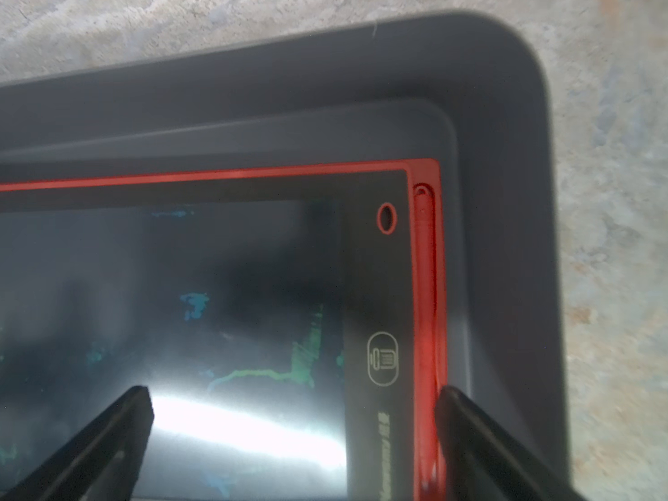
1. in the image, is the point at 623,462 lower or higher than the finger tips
lower
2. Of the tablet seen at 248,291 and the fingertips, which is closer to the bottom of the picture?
the fingertips
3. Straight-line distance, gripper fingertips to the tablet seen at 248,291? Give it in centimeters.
4.2cm
